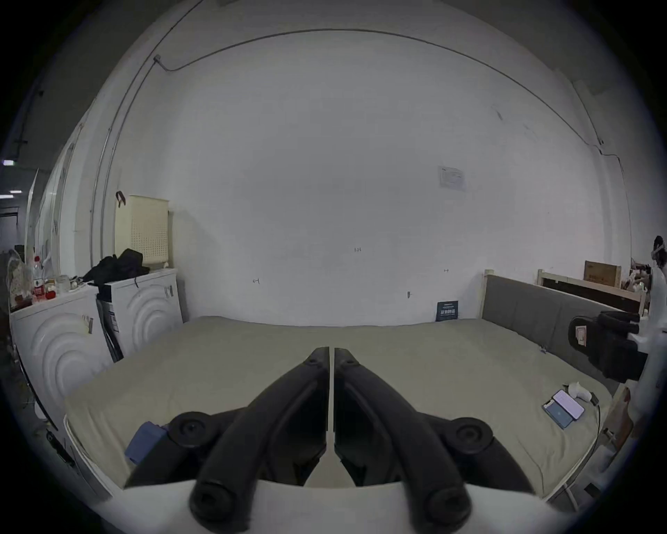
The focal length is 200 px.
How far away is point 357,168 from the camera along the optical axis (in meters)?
1.11

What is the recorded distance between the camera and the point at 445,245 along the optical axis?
1.17 meters

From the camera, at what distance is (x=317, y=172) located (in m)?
1.11

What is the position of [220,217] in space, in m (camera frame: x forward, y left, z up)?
(1.146, 0.754, 0.337)

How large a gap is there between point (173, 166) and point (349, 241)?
1.53 metres

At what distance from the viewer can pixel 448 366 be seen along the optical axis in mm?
655

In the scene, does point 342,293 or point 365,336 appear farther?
point 342,293

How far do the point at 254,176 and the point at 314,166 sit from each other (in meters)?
0.39

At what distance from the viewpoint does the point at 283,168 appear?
43.58 inches

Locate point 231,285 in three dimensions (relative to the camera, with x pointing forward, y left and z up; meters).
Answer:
(1.197, 0.677, -0.118)

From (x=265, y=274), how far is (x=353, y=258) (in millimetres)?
552

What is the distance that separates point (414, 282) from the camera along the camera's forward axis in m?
1.19

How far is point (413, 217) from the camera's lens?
1152 millimetres

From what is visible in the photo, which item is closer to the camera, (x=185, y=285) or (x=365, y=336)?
(x=365, y=336)

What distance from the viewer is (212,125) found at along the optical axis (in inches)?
41.41

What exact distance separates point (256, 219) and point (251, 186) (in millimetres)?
223

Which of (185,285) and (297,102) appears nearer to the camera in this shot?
(297,102)

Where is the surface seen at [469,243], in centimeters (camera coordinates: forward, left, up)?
(116.7, -95.4, 17.3)

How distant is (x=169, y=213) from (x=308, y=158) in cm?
115.6

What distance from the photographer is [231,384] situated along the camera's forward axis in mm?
554

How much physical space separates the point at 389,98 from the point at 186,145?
62.41 inches
